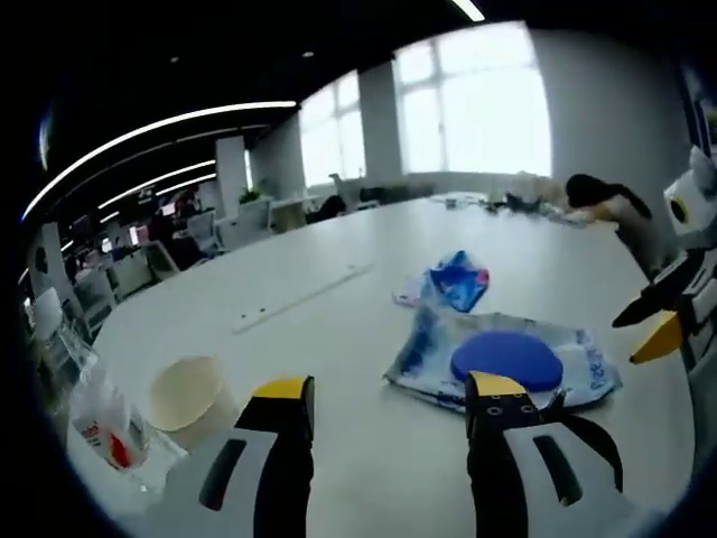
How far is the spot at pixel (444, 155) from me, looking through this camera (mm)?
Estimated at 2275 mm.
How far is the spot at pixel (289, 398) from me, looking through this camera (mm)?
Estimated at 86 mm.
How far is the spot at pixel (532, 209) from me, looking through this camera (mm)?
Estimated at 906 mm.
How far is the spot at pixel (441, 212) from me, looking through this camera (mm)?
Estimated at 940 mm.
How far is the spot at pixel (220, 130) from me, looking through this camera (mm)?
Estimated at 3299 mm.
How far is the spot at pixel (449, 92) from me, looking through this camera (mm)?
Estimated at 1894 mm.
